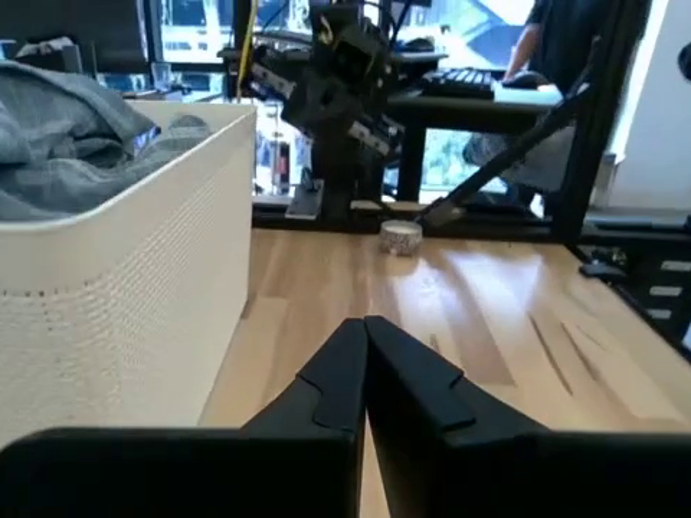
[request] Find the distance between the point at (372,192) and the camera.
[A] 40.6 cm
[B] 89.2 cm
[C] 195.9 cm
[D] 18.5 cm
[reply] B
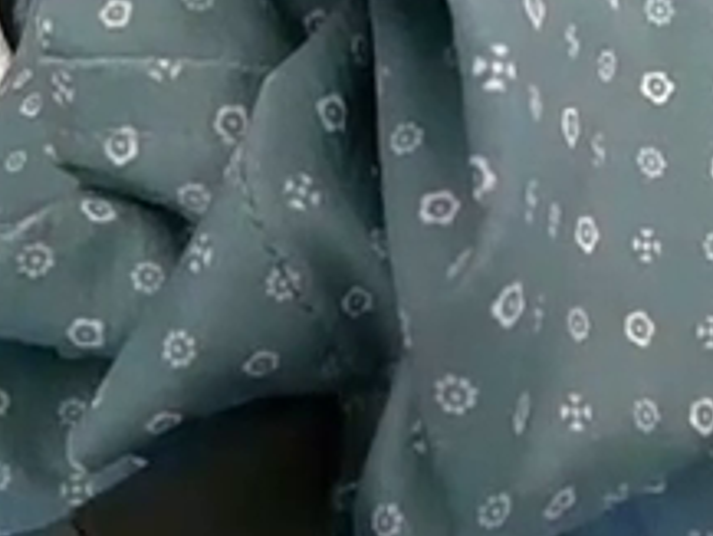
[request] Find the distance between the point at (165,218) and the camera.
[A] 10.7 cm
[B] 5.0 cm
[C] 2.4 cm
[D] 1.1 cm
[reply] A
